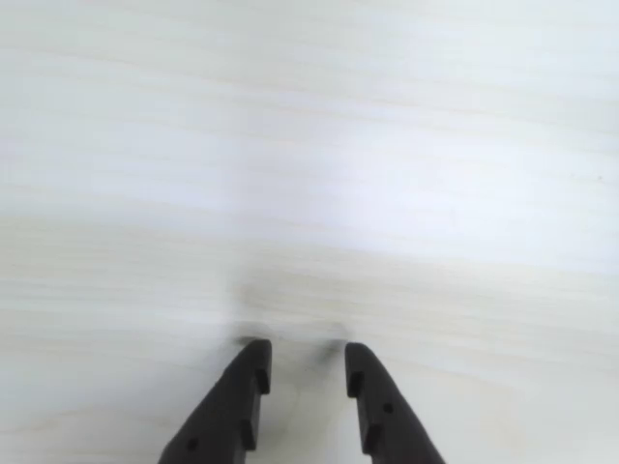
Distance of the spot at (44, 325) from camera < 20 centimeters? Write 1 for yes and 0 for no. 1
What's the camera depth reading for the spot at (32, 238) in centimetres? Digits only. 13.4
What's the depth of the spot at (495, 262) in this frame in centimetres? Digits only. 14.0
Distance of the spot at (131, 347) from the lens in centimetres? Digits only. 13.8
